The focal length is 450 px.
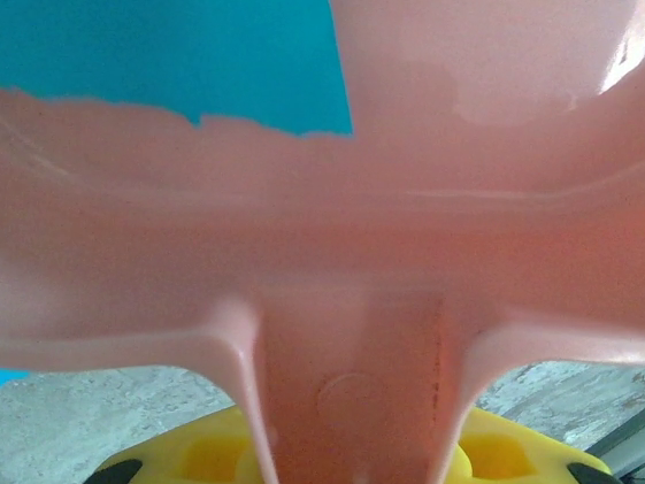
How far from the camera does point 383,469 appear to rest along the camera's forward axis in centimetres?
6.3

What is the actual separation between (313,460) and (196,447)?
19 millimetres

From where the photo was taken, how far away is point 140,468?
0.212 feet

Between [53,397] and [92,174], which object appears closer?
[92,174]

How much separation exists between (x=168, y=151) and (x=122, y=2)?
0.023 meters

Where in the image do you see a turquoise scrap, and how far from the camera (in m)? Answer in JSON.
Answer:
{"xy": [156, 39], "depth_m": 0.072}

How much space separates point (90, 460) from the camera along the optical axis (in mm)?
172

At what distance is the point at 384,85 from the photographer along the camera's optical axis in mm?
75

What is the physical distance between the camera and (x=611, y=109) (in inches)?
3.01

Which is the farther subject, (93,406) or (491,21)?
(93,406)

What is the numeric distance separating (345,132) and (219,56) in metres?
0.024

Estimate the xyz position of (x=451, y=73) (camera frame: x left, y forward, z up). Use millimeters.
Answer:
(-21, 74, 28)

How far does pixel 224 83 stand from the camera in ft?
0.248

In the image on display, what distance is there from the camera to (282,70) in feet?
0.245

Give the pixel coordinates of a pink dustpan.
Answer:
(352, 258)

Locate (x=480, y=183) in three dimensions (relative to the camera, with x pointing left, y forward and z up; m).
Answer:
(-0.028, 0.080, 0.011)

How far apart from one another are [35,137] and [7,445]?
13.5cm

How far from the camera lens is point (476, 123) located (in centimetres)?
7.7
